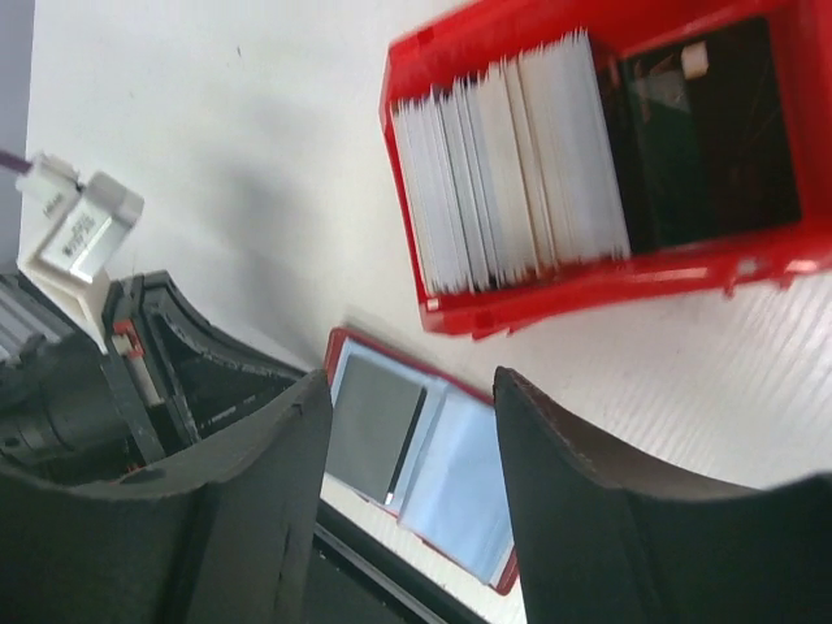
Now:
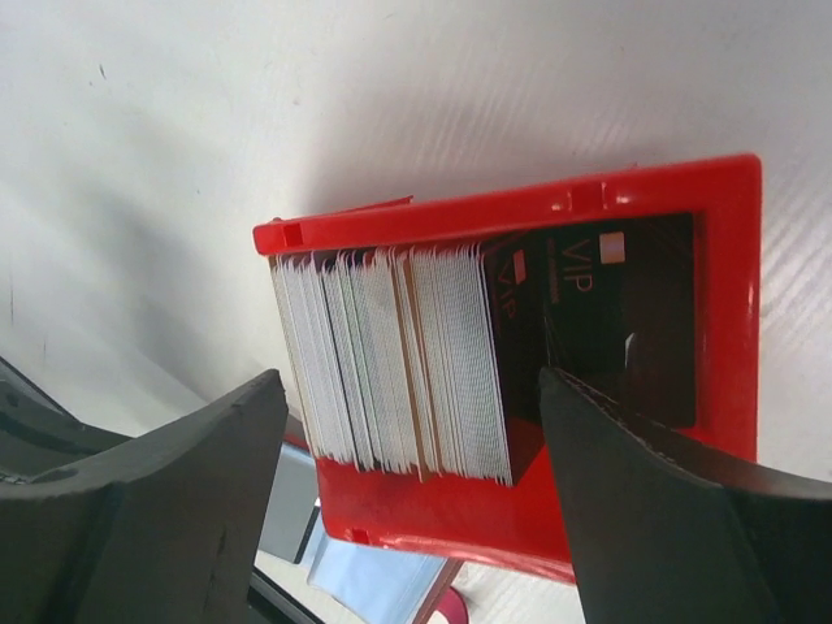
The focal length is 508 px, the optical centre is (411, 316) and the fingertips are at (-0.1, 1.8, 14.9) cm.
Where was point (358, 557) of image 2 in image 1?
[455, 463]
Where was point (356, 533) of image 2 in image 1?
[480, 318]
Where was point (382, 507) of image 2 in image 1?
[502, 300]
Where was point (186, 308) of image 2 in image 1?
[290, 253]
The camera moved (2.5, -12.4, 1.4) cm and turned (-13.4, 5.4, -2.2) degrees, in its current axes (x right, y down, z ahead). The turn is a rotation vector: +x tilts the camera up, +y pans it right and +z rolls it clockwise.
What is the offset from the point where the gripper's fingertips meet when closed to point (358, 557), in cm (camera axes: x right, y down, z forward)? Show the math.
In image 1: (455, 463)
Lens distortion: small
With the camera's turn undone = (455, 463) rotated by (13.4, -5.4, 2.2) degrees = (403, 341)
Shift in y = 341 - 557 = -216 px
Pixels from centre = 341 - 316 = 25 px
Depth = (focal length · move down - pixels from centre · move ahead) / shift = (508 · (-12.4) - 25 · 1.4) / (-216) = (-6299.2 - 35) / (-216) = -6334.2 / (-216) = 29.3 cm
Right of the camera ≈ -3.1 cm
Down from the camera ≈ 14.1 cm
Offset = (right, down, depth) - fingertips = (-3.1, 14.1, 29.3) - (-0.1, 1.8, 14.9) = (-3.0, 12.3, 14.4) cm
If I closed now, would that point be between the fingertips? no
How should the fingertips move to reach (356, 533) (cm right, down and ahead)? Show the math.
In image 1: (480, 318)
Lens distortion: small
With the camera's turn undone = (480, 318) rotated by (13.4, -5.4, 2.2) degrees = (435, 199)
Shift in y = 199 - 533 = -334 px
Pixels from centre = 199 - 316 = -117 px
Depth = (focal length · move down - pixels from centre · move ahead) / shift = (508 · (-12.4) - (-117) · 1.4) / (-334) = (-6299.2 - (-163.8)) / (-334) = -6135.4 / (-334) = 18.4 cm
Right of the camera = (x - centre x) · depth / focal length = (356 - 411) · 18.4 / 508 = -2.0 cm
Down from the camera = (y - centre y) · depth / focal length = (533 - 316) · 18.4 / 508 = 7.9 cm
Offset = (right, down, depth) - fingertips = (-2.0, 7.9, 18.4) - (-0.1, 1.8, 14.9) = (-1.9, 6.1, 3.5) cm
If I closed now, would that point be between the fingertips? no
